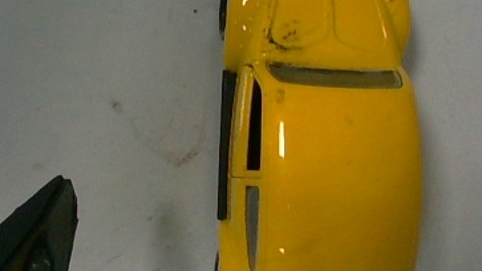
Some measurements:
Which way and how far, horizontally and vertically, to line the fingers up with the yellow beetle toy @ (323, 164)?
=> right: 1.1 centimetres, up: 0.2 centimetres
